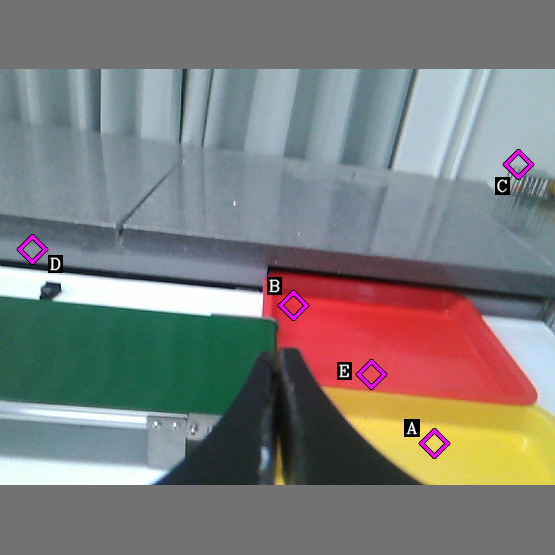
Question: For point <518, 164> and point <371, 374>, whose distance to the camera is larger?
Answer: point <518, 164>

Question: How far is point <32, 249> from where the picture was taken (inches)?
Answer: about 25.3 inches

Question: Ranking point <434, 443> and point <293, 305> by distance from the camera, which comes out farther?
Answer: point <293, 305>

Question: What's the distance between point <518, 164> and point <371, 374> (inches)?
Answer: about 38.5 inches

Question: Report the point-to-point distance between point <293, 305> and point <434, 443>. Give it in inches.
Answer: about 10.9 inches

